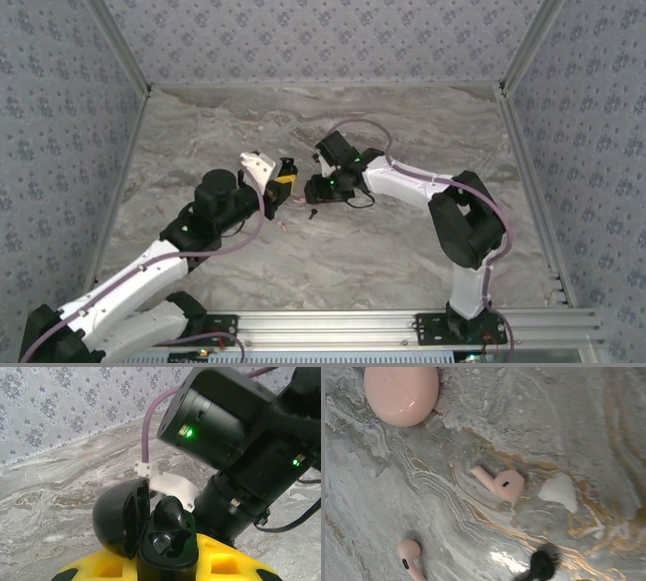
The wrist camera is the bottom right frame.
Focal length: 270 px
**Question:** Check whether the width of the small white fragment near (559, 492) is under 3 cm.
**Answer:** yes

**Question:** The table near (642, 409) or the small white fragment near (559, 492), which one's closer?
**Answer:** the table

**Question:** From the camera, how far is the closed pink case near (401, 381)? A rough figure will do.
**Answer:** around 15 cm

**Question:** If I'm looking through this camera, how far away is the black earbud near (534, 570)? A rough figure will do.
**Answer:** around 14 cm

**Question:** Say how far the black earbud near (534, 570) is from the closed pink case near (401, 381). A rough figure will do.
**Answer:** around 13 cm

